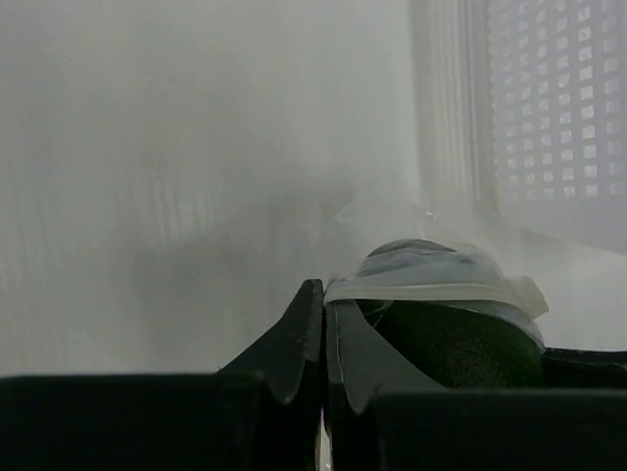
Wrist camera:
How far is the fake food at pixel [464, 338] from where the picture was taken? Approx. 5.1 in
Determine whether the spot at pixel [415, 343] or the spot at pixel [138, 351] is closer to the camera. The spot at pixel [415, 343]
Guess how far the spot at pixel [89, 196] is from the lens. Approx. 6.9 in
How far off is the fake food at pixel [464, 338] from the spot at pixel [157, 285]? Approx. 4.6 in
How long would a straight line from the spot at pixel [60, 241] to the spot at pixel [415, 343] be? Approx. 4.9 in
